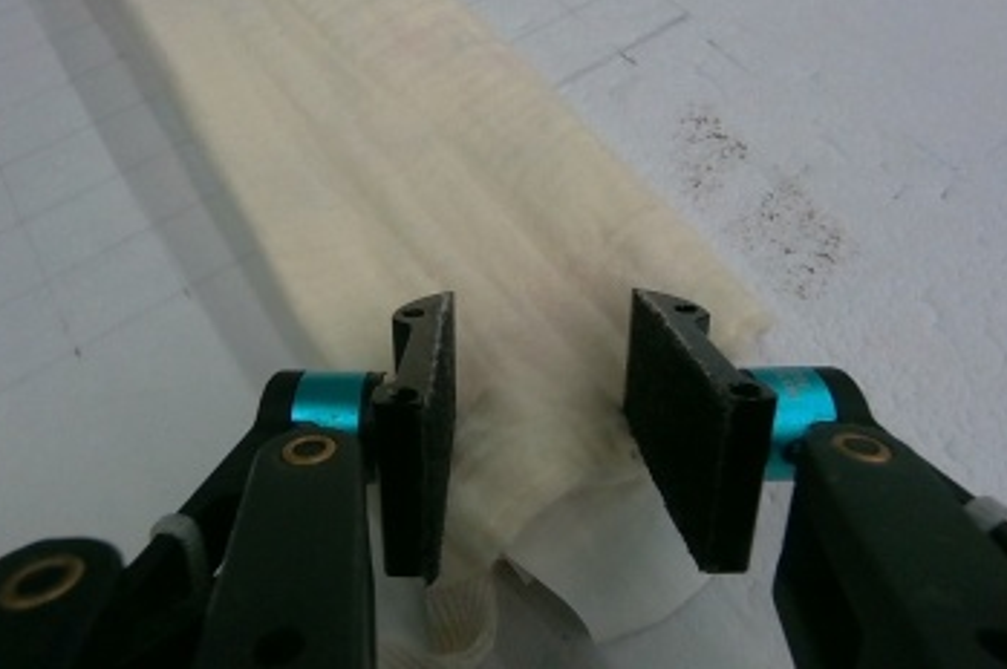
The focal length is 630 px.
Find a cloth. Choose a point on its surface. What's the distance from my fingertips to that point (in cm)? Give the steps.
Where the fingertips would meet: at (527, 370), depth ~ 11.2 cm
Cloth: at (422, 183), depth ~ 13.5 cm
Forward = object depth - fingertip depth = 13.5 - 11.2 = 2.3 cm
Right of the fingertips ~ -2.1 cm
Down from the fingertips ~ -3.9 cm
Straight-line distance = sqrt(forward**2 + right**2 + down**2) = sqrt(2.3**2 + (-2.1)**2 + (-3.9)**2) = 5.0 cm
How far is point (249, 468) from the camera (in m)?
0.07
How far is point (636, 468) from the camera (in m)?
0.10
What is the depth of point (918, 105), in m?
0.15
